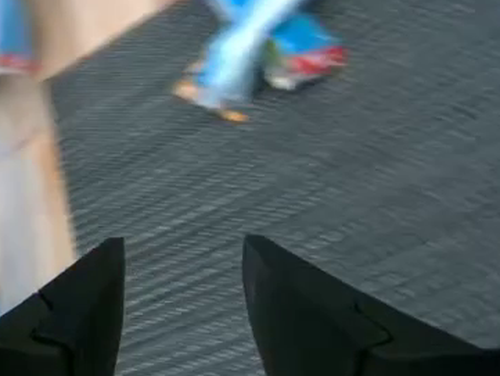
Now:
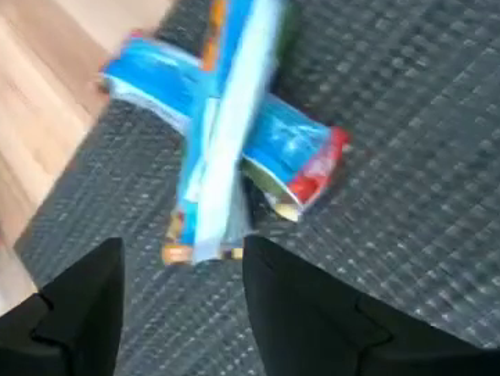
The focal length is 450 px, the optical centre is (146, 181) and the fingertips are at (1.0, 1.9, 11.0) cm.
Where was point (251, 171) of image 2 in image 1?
[270, 50]
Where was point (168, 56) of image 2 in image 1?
out of view
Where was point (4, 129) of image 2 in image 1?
out of view
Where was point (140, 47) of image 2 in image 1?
out of view
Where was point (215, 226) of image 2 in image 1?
[226, 83]
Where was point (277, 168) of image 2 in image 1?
[292, 47]
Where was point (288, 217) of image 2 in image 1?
[283, 87]
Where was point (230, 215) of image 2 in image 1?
[240, 80]
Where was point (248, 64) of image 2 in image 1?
out of view
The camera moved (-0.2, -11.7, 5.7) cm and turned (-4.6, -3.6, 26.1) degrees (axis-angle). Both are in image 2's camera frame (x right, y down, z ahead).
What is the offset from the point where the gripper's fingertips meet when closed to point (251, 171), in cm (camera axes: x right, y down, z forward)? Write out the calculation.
In image 1: (270, 50)
Lens distortion: small
Without the rotation = (270, 50) rotated by (4.6, 3.6, -26.1) degrees = (222, -42)
Shift in y = -42 - 171 = -213 px
Pixels from centre = -42 - 181 = -223 px
Depth = (focal length × move down - pixels from centre × move ahead) / shift = (450 × (-11.7) - (-223) × 5.7) / (-213) = (-5265 - (-1271.1)) / (-213) = -3993.9 / (-213) = 18.8 cm
Right of the camera = (x - centre x) × depth / focal length = (251 - 146) × 18.8 / 450 = 4.4 cm
Down from the camera = (y - centre y) × depth / focal length = (171 - 181) × 18.8 / 450 = -0.4 cm
Offset = (right, down, depth) - fingertips = (4.4, -0.4, 18.8) - (1.0, 1.9, 11.0) = (3.4, -2.3, 7.8) cm
Between the fingers? no
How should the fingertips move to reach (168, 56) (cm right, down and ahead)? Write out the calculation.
In image 1: out of view, so can't triangulate
Depth ≈ 21.7 cm
Right of the camera = (x - centre x) × depth / focal length = (168 - 146) × 21.7 / 450 = 1.1 cm
Down from the camera = (y - centre y) × depth / focal length = (56 - 181) × 21.7 / 450 = -6.0 cm
Offset = (right, down, depth) - fingertips = (1.1, -6.0, 21.7) - (1.0, 1.9, 11.0) = (0.1, -7.9, 10.7) cm
Between the fingers? no
